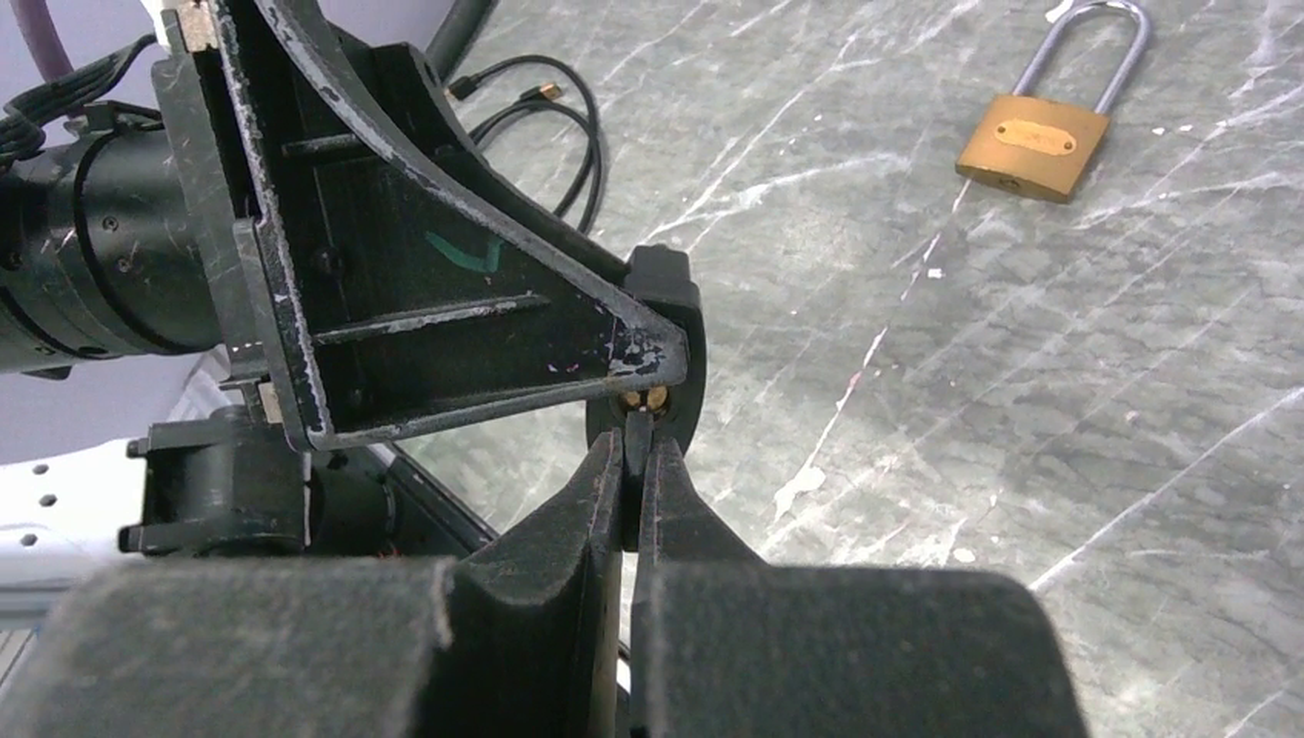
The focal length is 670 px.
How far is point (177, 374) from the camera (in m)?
0.608
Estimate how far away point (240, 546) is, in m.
0.331
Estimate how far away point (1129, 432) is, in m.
0.291
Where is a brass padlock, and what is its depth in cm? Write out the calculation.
Location: (1034, 142)
Opposite edges: (1023, 75), (1109, 122)
Size in pixels = sqrt((1109 - 1023)^2 + (122 - 75)^2) = 98 px
True size: about 5.2 cm
Depth = focal length * true size / size in pixels = 670 * 5.2 / 98 = 35.6 cm
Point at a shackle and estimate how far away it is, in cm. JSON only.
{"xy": [1038, 62], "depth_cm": 34.9}
